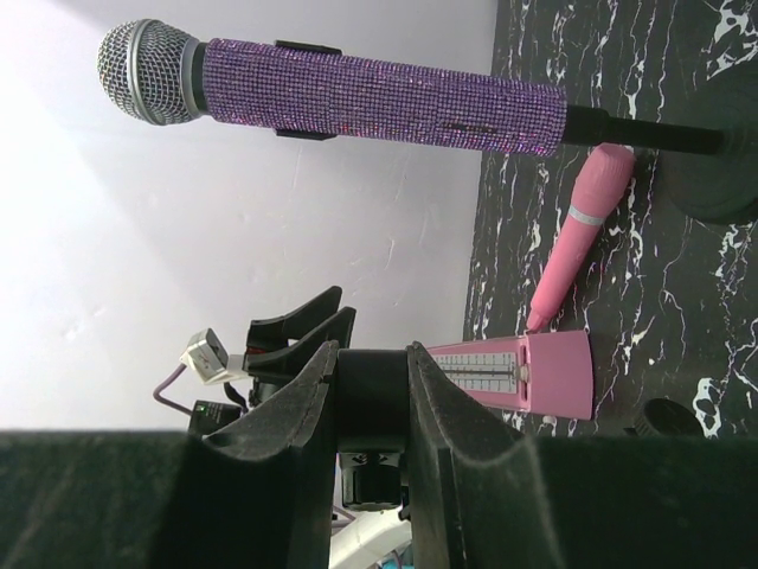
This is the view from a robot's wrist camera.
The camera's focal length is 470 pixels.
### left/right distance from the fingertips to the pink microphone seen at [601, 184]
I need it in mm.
204 millimetres to the right.

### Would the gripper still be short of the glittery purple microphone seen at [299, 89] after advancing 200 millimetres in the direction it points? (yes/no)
No.

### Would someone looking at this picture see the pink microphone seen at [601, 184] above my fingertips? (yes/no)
Yes.

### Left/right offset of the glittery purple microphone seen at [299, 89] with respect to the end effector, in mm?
39 millimetres to the left.

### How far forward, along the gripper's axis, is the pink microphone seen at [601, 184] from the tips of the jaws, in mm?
267 millimetres.

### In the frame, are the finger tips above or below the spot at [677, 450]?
Above.

